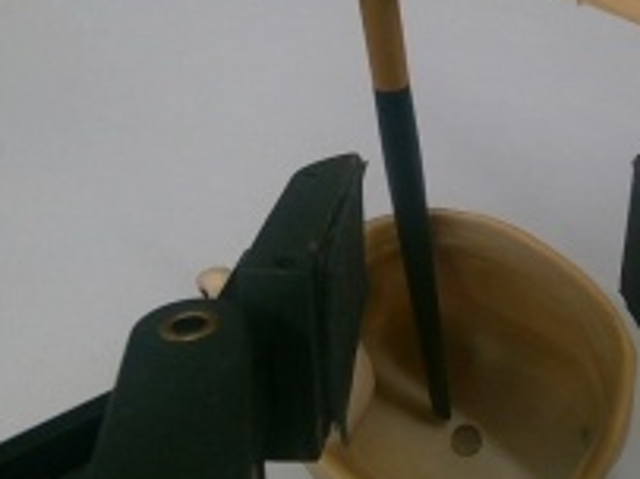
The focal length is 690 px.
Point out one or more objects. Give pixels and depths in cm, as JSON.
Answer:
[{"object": "pen", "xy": [395, 143], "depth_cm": 13.9}]

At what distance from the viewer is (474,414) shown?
0.664 feet

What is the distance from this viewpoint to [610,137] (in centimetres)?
25.0

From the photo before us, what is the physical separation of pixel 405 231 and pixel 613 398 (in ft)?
0.19

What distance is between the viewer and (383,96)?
13.3cm

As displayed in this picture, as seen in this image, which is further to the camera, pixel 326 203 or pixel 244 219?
pixel 244 219

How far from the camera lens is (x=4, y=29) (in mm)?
376

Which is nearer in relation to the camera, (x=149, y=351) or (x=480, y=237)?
(x=149, y=351)

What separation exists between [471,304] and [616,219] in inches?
3.09

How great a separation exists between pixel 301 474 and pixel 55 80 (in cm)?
22.8

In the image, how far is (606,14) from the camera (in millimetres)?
281

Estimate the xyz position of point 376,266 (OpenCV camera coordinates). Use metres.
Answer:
(0.015, 0.007, 0.174)

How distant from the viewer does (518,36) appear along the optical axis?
0.29m

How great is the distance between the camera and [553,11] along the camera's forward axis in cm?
29.0

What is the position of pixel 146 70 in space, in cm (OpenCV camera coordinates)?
(-7.9, -7.9, 33.3)

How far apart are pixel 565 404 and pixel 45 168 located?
23.6cm

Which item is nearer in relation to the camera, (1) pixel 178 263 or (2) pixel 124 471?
(2) pixel 124 471

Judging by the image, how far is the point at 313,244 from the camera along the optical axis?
0.266 feet
